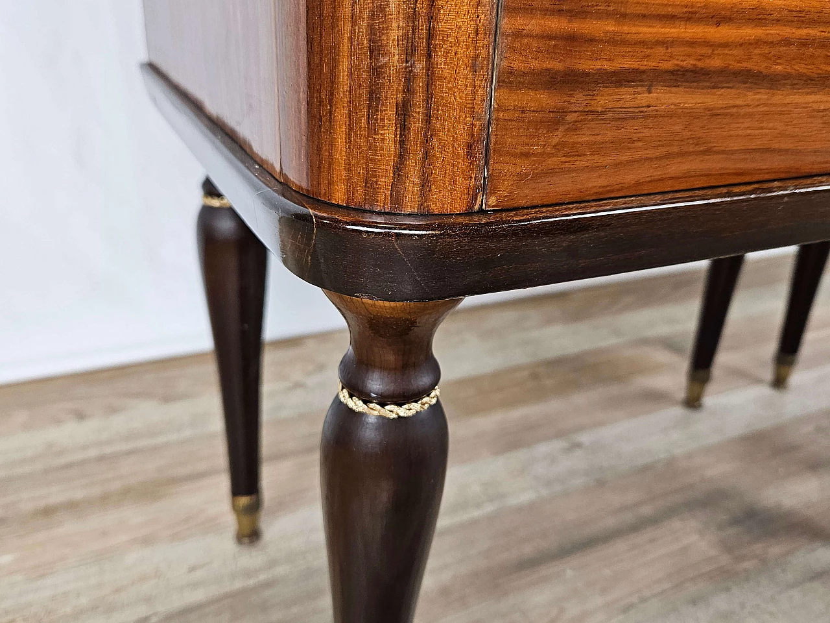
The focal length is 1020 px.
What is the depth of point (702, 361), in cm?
86.8
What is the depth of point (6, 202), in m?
0.855
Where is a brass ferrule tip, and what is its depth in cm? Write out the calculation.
Pixel: (246, 518)
Opposite edges: (245, 495), (248, 544)
Size in the image = sqrt((248 - 245)**2 + (544 - 495)**2) = 49 px
Real size ~ 3.3 cm
Distance = focal length * real size / size in the image = 1020 * 3.3 / 49 = 68.7 cm
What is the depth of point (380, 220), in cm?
37.6
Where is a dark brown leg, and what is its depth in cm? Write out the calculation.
Pixel: (237, 341)
Opposite edges: (207, 180), (251, 540)
Size in the image = sqrt((251 - 207)**2 + (540 - 180)**2) = 363 px
Real size ~ 22.4 cm
Distance = focal length * real size / size in the image = 1020 * 22.4 / 363 = 62.9 cm
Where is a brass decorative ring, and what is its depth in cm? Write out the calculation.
Pixel: (388, 408)
Opposite edges: (340, 401), (436, 402)
Size in the image = sqrt((436 - 340)**2 + (402 - 401)**2) = 96 px
Real size ~ 4.0 cm
Distance = focal length * real size / size in the image = 1020 * 4.0 / 96 = 42.5 cm
